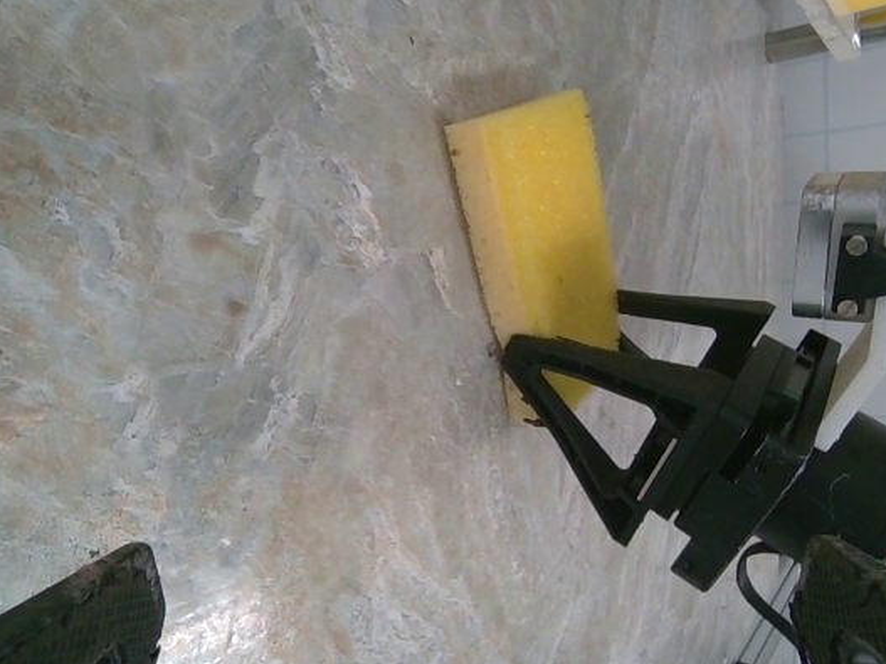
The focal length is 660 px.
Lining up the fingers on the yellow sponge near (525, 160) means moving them 1.7 cm right and 2.7 cm up.
